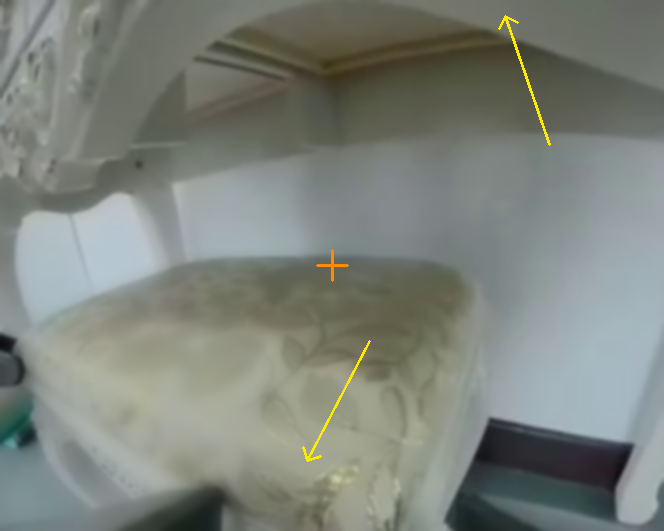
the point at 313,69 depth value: 38.8 cm
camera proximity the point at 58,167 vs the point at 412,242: The point at 58,167
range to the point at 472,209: 43.6 cm
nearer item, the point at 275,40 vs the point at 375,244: The point at 275,40
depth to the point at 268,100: 49.7 cm
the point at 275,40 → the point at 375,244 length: 31.1 cm
